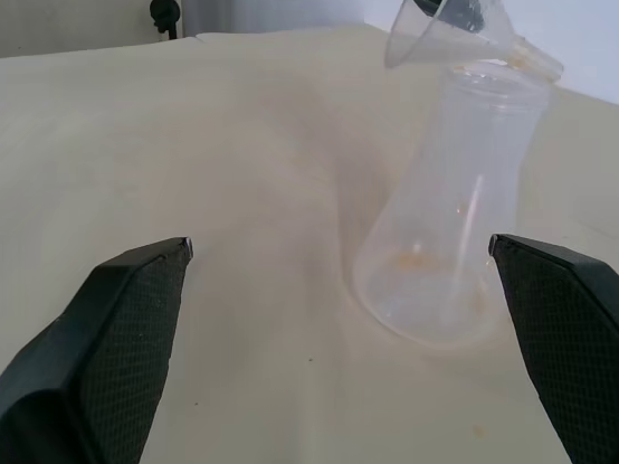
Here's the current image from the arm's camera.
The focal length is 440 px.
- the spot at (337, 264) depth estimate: 24 centimetres
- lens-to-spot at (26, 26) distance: 84 centimetres
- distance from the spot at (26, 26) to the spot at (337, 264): 91 centimetres
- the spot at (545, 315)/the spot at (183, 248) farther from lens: the spot at (183, 248)
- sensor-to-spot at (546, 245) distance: 9 centimetres
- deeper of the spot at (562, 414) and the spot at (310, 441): the spot at (310, 441)
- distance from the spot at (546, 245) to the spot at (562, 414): 3 centimetres
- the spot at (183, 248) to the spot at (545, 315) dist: 7 centimetres
